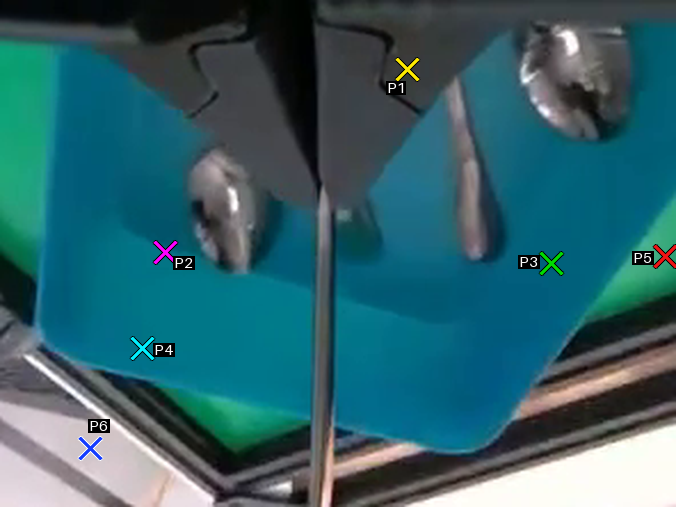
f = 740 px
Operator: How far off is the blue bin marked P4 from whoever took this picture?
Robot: about 31.9 cm
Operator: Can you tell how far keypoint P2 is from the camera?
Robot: about 34.3 cm
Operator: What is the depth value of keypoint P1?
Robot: about 6.7 cm
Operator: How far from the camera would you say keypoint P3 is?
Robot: about 29.0 cm
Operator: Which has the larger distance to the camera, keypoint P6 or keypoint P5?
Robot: keypoint P6
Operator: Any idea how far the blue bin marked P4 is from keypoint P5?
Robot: about 23.4 cm
